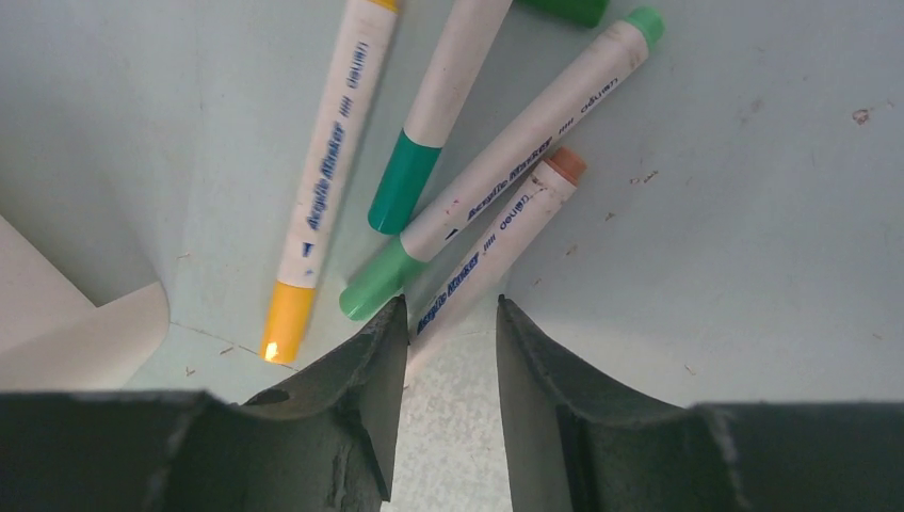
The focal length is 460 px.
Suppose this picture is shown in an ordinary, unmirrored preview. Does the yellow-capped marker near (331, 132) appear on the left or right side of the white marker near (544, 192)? left
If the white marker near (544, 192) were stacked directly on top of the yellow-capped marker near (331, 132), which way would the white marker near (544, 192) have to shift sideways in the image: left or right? left
